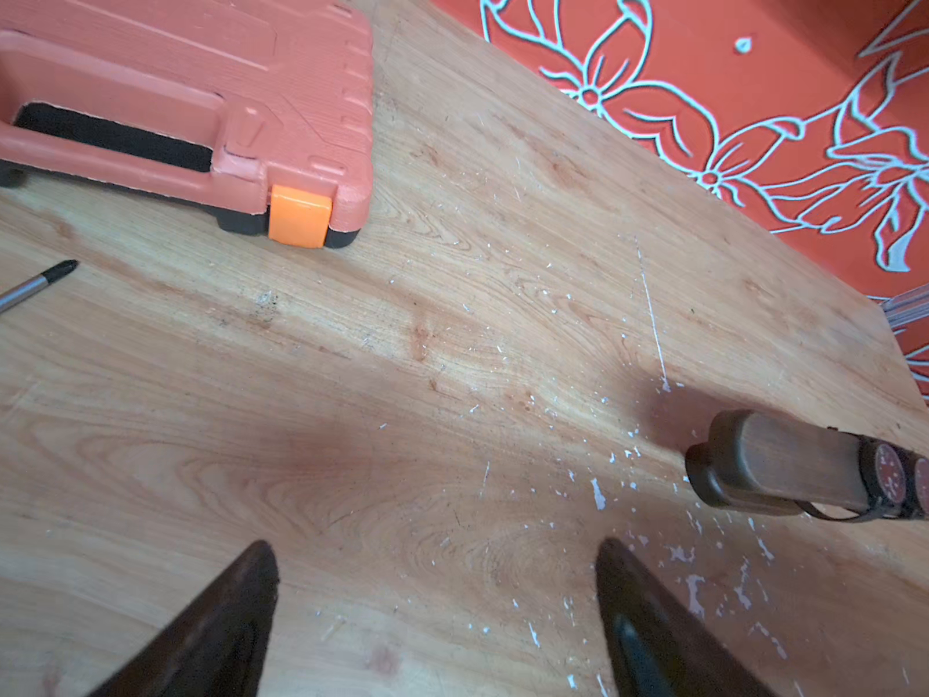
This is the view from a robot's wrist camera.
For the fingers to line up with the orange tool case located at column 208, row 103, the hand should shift 0.111 m to the left.
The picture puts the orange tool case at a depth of 0.191 m.
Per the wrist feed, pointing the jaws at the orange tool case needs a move up.
